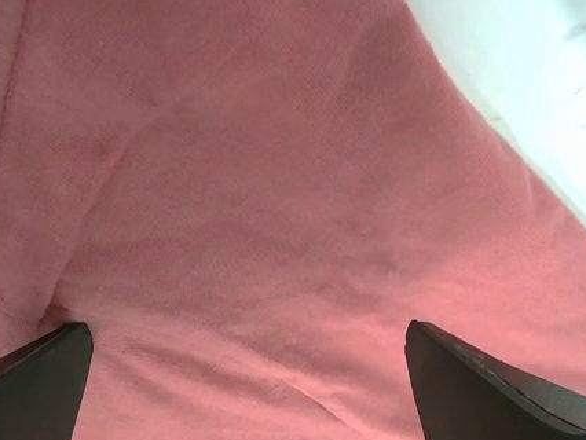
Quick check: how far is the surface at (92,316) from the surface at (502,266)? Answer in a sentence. The Euclidean distance from the surface at (92,316) to the surface at (502,266) measures 12.3 centimetres.
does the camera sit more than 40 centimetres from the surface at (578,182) No.
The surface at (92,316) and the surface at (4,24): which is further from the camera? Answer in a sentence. Looking at the surface at (92,316) and the surface at (4,24), the one further back is the surface at (92,316).
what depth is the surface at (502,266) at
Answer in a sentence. The camera sees the surface at (502,266) at a depth of 17.5 centimetres.
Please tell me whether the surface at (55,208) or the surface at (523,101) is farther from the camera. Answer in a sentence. Looking at the surface at (55,208) and the surface at (523,101), the one further back is the surface at (523,101).
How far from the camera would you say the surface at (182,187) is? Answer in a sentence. The surface at (182,187) is at a depth of 13.5 centimetres.
